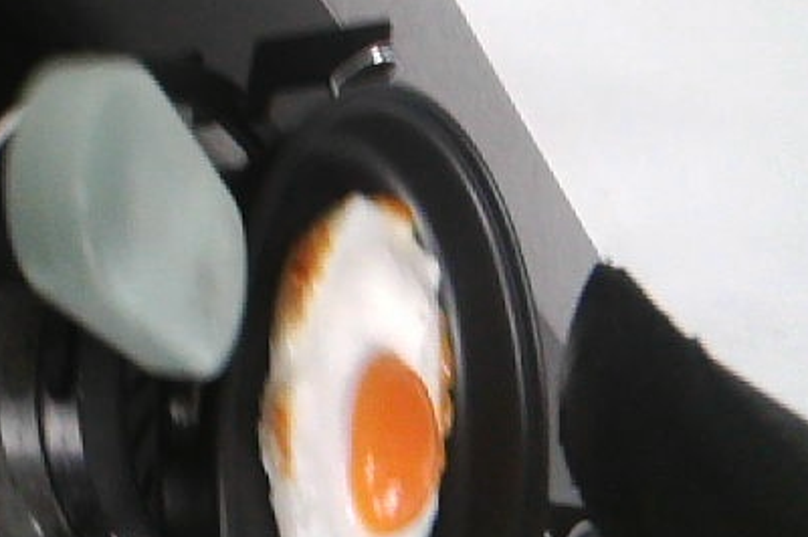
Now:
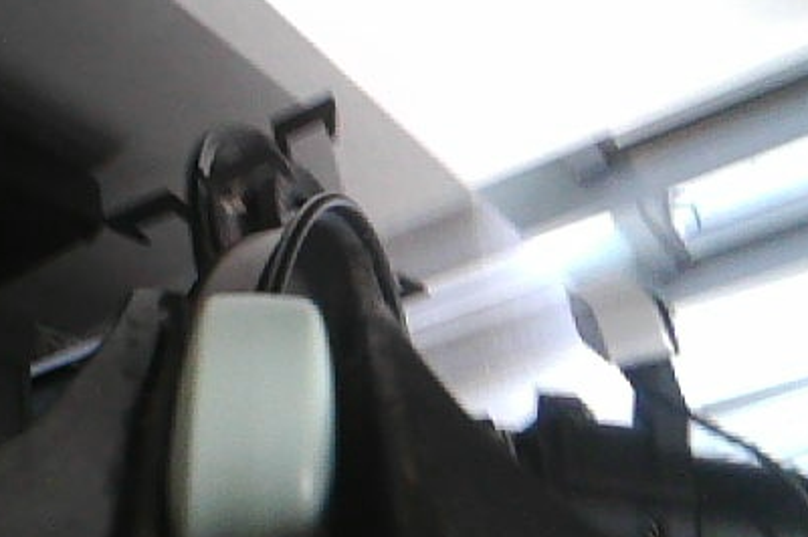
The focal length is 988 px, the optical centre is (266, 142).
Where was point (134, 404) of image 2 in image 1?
on the gripper
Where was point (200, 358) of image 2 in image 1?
moved
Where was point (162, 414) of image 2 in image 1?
on the gripper
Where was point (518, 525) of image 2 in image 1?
on the gripper
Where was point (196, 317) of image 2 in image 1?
on the gripper
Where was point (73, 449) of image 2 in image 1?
on the gripper
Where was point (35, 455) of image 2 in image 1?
on the gripper
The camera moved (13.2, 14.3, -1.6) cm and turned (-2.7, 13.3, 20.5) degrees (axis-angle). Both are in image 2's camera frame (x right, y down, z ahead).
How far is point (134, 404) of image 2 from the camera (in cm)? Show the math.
In image 1: it moves with the camera, so can't triangulate
Depth by eye: about 9.5 cm
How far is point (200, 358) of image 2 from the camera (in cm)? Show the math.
In image 1: it moved, so can't triangulate
Depth by eye: about 10.3 cm
